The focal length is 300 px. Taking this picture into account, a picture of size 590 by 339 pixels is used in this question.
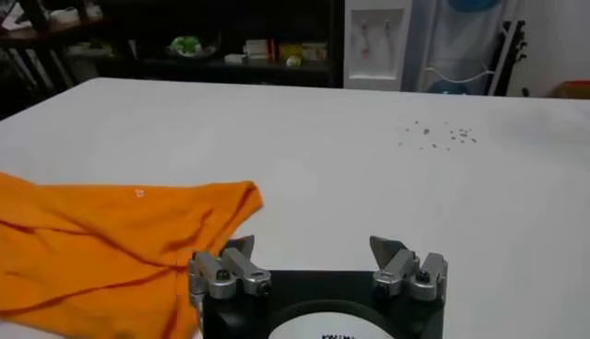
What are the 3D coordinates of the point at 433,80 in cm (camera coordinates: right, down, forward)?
(70.0, -46.7, 155.6)

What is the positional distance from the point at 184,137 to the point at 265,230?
0.275 metres

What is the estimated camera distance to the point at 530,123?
48.5 cm

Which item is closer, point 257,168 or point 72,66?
point 257,168

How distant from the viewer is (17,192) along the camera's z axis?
41.9 centimetres

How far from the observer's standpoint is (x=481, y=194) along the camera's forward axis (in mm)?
367

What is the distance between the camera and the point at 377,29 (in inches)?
56.06

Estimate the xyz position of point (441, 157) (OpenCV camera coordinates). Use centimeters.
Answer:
(20.5, -1.8, 43.2)

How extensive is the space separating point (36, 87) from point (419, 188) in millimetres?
3396

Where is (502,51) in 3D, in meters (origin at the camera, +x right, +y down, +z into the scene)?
(0.931, -0.545, 1.362)

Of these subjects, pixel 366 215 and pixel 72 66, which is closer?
pixel 366 215

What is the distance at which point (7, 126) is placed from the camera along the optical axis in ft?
2.049

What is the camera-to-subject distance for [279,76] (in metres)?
2.022

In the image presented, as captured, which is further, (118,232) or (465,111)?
(465,111)

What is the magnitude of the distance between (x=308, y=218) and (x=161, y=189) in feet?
0.692

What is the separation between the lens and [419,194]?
37.5 cm

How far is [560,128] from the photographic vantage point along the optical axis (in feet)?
1.529

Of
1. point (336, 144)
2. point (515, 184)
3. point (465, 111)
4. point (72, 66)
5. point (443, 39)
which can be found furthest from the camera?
point (72, 66)

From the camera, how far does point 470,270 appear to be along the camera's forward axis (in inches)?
11.34

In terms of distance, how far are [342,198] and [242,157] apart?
6.94 inches

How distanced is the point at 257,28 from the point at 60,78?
3.718ft

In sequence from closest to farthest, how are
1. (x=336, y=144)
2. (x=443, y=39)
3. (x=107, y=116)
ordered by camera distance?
(x=336, y=144)
(x=107, y=116)
(x=443, y=39)

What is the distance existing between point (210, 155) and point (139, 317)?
26.4cm
